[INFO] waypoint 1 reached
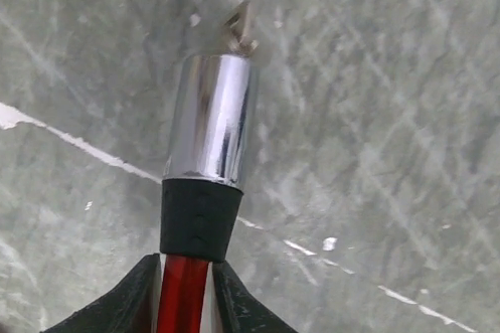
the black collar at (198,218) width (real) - 2.2 cm
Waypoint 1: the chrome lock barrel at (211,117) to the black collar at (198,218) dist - 3.0 cm
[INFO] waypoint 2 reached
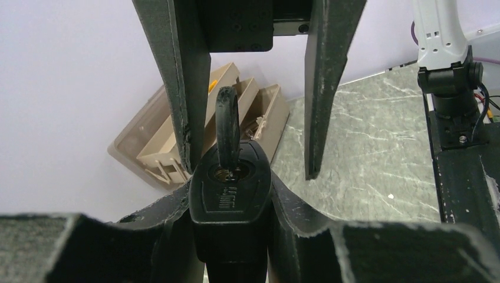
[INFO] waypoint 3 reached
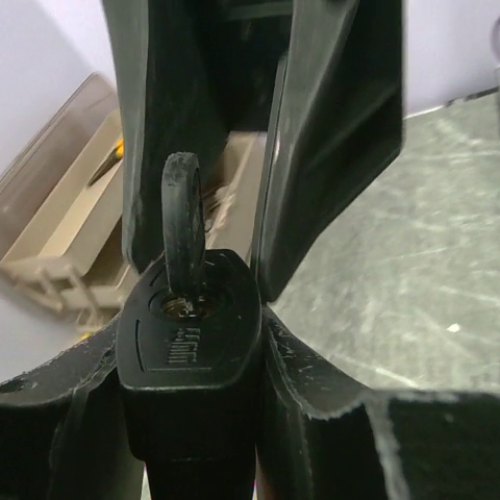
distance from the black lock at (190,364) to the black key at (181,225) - 2.7 cm
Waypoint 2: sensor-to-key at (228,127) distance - 8.7 cm
